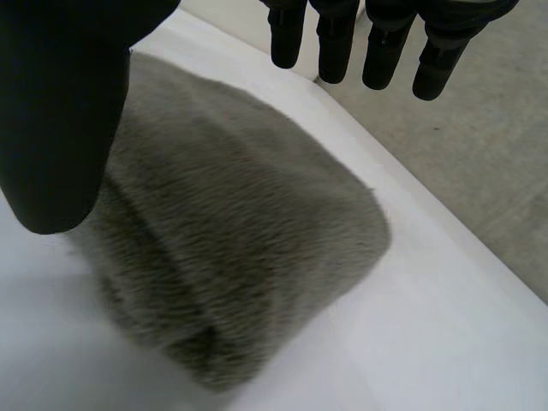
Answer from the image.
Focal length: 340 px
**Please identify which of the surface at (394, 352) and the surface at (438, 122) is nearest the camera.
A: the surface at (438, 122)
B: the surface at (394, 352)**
B: the surface at (394, 352)

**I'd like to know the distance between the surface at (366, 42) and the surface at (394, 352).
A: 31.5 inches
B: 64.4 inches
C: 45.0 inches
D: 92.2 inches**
A: 31.5 inches

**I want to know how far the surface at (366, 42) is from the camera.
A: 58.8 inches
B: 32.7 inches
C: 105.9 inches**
B: 32.7 inches

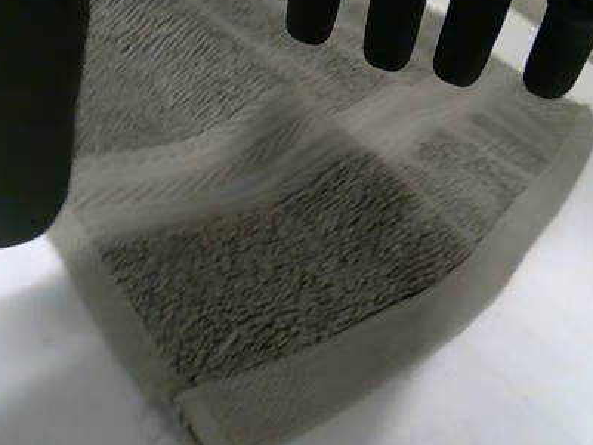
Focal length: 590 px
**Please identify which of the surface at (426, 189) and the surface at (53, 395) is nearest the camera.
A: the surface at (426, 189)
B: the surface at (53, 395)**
B: the surface at (53, 395)

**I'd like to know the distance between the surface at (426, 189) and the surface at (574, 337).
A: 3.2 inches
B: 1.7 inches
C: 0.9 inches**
A: 3.2 inches

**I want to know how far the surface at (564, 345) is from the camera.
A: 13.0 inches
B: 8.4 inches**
B: 8.4 inches

